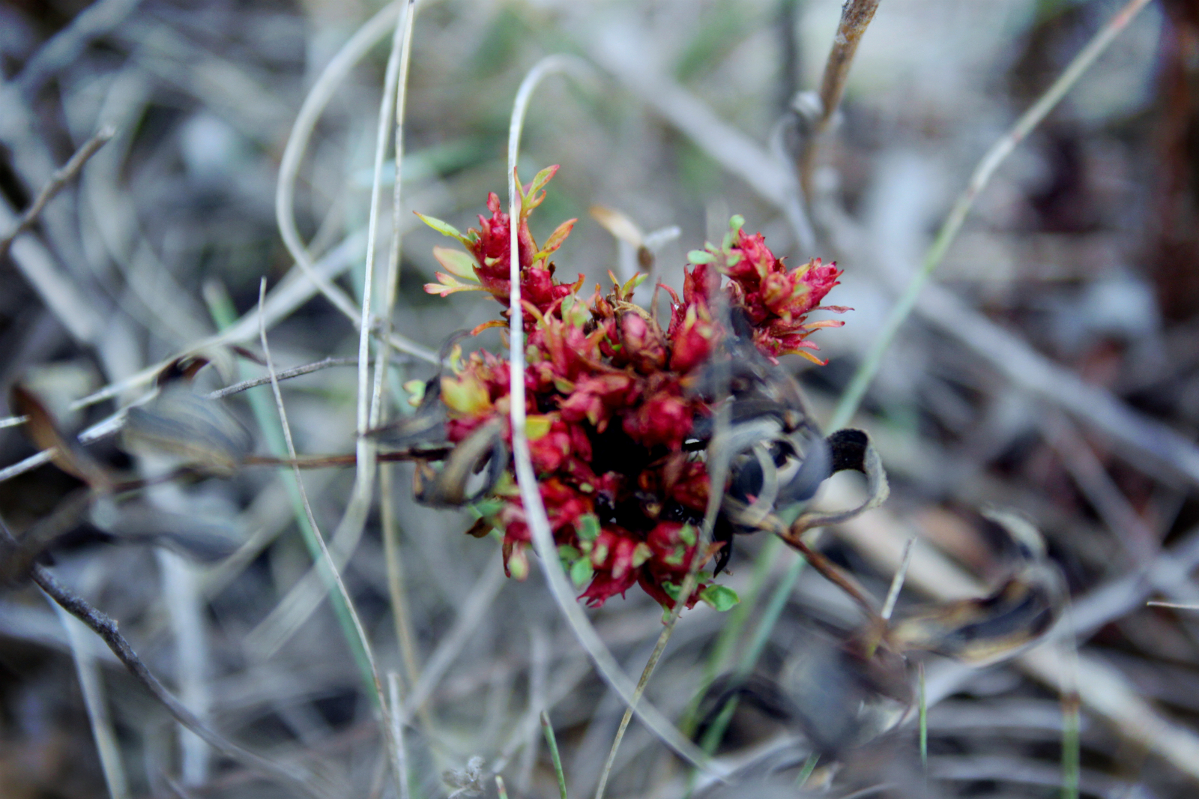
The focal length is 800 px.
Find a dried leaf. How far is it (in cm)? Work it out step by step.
Location: (189, 431)
Endpoints: (127, 411), (251, 447)
Apparent size = sqrt((251 - 127)**2 + (447 - 411)**2) = 129 px
True size ~ 1.6 cm
Depth = focal length * true size / apparent size = 800 * 1.6 / 129 = 9.9 cm
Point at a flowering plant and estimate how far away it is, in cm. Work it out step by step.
Location: (611, 401)
Endpoints: (521, 577), (734, 217)
Apparent size = sqrt((734 - 521)**2 + (577 - 217)**2) = 418 px
True size ~ 5.3 cm
Depth = focal length * true size / apparent size = 800 * 5.3 / 418 = 10.1 cm
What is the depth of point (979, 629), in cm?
10.8
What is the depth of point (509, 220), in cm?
10.6
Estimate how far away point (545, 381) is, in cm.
10.2
